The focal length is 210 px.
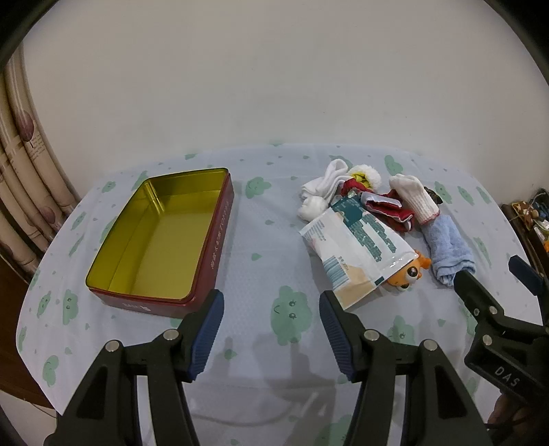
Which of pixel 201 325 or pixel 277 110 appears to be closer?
pixel 201 325

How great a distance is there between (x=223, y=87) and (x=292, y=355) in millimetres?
475

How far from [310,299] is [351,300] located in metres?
0.054

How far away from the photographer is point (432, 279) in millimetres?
214

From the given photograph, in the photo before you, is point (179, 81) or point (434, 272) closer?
point (434, 272)

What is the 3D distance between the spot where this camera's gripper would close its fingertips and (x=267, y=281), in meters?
0.109

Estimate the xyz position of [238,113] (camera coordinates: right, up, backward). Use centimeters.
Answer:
(-7.1, 26.4, -40.1)

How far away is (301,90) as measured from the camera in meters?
0.354

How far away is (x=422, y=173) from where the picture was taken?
36.1 cm

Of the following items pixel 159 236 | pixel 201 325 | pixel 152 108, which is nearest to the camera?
pixel 201 325

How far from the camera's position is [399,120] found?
14.31 inches

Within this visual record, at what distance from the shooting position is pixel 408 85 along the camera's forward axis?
0.297 meters

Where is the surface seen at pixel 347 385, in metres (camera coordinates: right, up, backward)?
(0.073, -0.143, -0.156)

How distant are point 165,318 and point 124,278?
111 millimetres

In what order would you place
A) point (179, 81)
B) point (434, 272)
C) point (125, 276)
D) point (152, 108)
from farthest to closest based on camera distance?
point (152, 108) → point (179, 81) → point (125, 276) → point (434, 272)

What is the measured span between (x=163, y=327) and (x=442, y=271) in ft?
1.129

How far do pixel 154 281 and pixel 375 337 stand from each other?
0.906ft

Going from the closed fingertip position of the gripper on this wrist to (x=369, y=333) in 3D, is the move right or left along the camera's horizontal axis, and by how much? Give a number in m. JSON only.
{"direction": "right", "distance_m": 0.040}

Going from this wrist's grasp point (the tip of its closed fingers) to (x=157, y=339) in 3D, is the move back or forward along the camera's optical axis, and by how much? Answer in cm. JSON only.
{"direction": "back", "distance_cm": 6.2}

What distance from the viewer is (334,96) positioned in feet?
1.165

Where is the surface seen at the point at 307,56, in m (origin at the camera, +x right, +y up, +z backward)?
(0.072, 0.347, -0.297)

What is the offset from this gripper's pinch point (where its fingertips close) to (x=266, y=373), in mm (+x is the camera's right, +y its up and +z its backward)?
(-4, -98, -42)

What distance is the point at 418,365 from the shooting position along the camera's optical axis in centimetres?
5.3

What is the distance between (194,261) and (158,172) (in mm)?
298

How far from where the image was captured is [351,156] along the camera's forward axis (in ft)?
1.320

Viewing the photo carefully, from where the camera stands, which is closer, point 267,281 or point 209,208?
point 267,281

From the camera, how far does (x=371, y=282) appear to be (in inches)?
6.72
